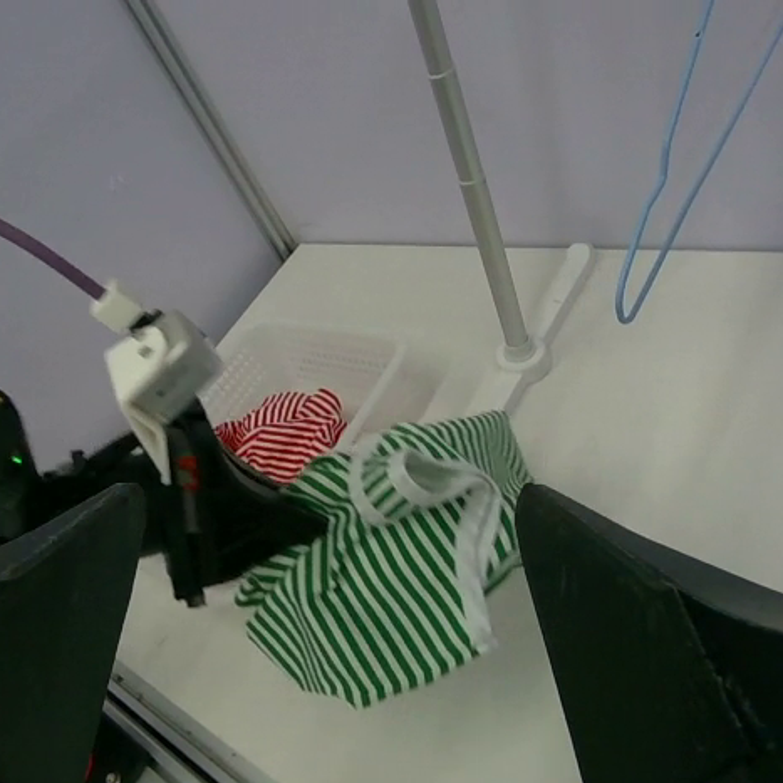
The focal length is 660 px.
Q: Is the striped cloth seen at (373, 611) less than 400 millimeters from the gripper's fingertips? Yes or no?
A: yes
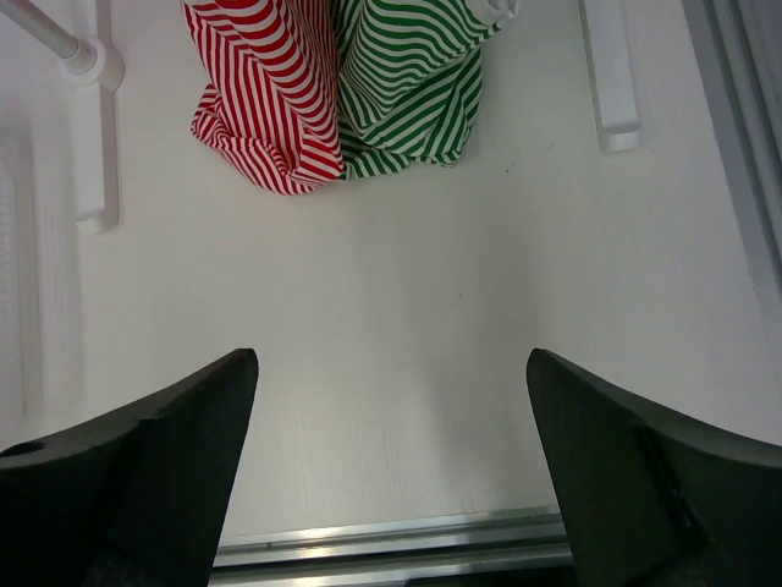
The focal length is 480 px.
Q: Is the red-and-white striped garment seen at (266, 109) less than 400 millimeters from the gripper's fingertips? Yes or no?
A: yes
